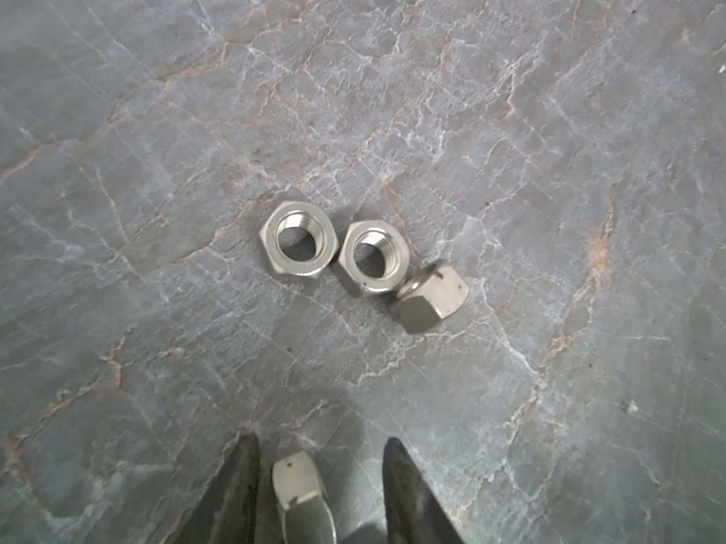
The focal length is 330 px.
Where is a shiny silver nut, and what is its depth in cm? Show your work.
Position in the image: (374, 232)
Edge pixels: (358, 296), (389, 224)
Apparent span = sqrt((389 - 358)^2 + (296 - 224)^2) = 78 px
Physical span: about 2.6 cm
Depth = focal length * physical span / apparent span = 330 * 2.6 / 78 = 11.0 cm
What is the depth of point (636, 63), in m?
0.17
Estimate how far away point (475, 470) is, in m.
0.11
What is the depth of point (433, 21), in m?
0.15
